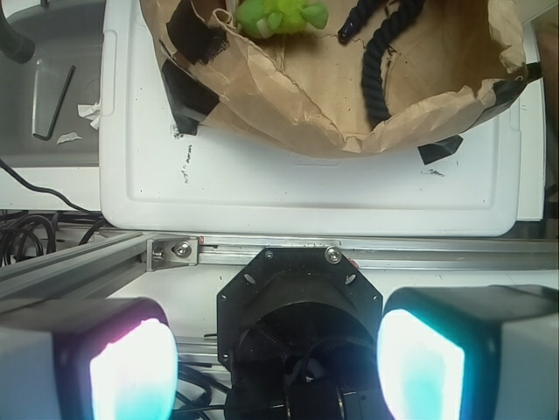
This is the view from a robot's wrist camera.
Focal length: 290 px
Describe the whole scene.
An open brown paper bag with black patches sits on a white surface, with a fuzzy green item and a dark twisted rope in it. Below it are metal rails and a black mount, with two glowing gripper fingers at the bottom corners. A grey bin and some black cables are on the left.
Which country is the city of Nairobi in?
Kenya
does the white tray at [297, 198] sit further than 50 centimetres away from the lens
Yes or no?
No
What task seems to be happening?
The robot seems to be picking items from, or placing them into, an open paper bag.
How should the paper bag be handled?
Grip it gently by its edge and move slowly so the thin paper doesn't tear.
